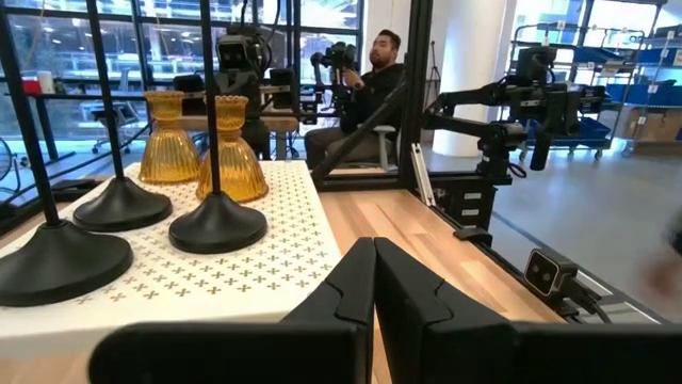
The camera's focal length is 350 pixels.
**camera to pixel column 590, row 46 distance pls
Use inches.**
roughly 175.4 inches

**Estimate the distance between the camera and the black bases at column 218, row 226. Use inches.**
roughly 9.5 inches

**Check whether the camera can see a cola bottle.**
no

**How far away does pixel column 37, row 95 sit from the point where this was shot? Use inches.**
roughly 146.3 inches

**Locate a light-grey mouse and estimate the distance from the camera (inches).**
I can't tell, because I don't see any light-grey mouse.

